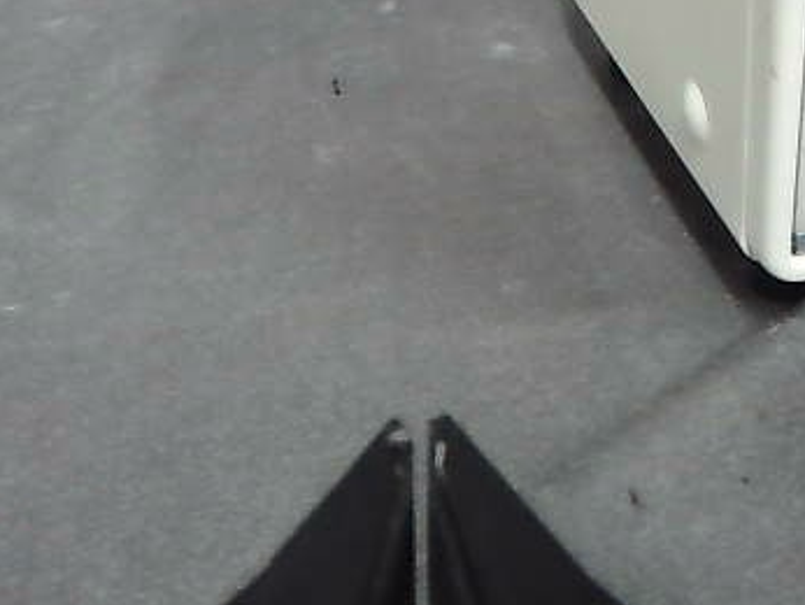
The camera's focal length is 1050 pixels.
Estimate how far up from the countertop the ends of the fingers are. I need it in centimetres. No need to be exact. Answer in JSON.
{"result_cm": 11}
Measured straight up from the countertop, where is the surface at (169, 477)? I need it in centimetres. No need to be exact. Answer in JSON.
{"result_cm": 0}
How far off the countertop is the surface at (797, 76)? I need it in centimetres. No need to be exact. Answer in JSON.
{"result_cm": 9}
